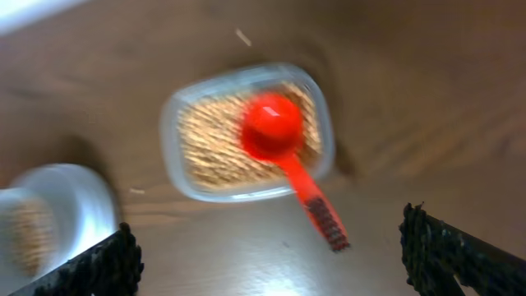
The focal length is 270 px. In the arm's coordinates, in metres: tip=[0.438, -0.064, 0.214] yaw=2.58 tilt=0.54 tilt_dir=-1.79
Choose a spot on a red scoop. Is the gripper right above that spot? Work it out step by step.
Red scoop: pixel (273, 119)
Going straight down, the gripper lands at: (294, 197)
Error right in the picture: about -0.022 m
Error up in the picture: about 0.075 m
Picture right, in the arm's axes = (cos(yaw), sin(yaw)) = (cos(2.58), sin(2.58)) = (-0.846, 0.533)
Picture up, in the arm's axes = (-sin(yaw), cos(yaw)) = (-0.533, -0.846)
Move = error right * picture right + error up * picture up = -0.022 * (-0.846, 0.533) + 0.075 * (-0.533, -0.846) = (-0.021, -0.075) m
Goal = tip + move = (0.438, -0.064) + (-0.021, -0.075) = (0.417, -0.139) m
Length of the move = sqrt((-0.021)^2 + (-0.075)^2) = 0.078 m
Lined up (within 0.02 m)? 0.078 >= 0.02, so no
